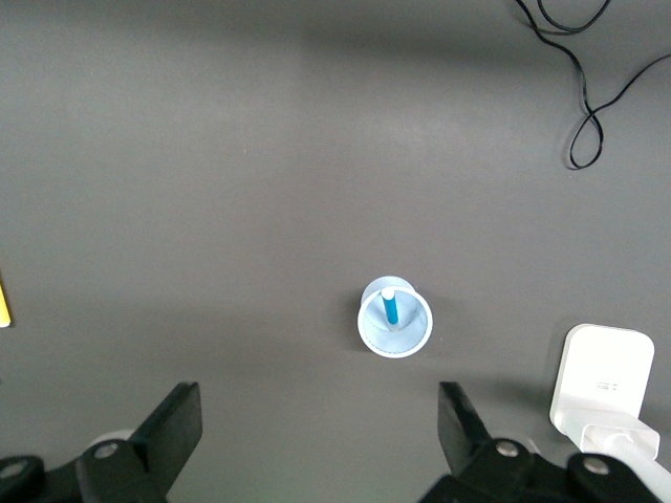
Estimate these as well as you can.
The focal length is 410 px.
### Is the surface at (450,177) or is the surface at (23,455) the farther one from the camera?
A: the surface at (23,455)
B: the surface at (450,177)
A

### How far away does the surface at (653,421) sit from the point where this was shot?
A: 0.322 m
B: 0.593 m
B

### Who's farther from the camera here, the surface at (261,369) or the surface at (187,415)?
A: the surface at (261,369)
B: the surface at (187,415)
A

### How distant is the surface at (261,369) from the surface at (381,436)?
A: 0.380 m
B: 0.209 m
B

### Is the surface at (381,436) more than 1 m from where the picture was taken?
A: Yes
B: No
B

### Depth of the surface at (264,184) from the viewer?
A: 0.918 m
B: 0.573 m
B

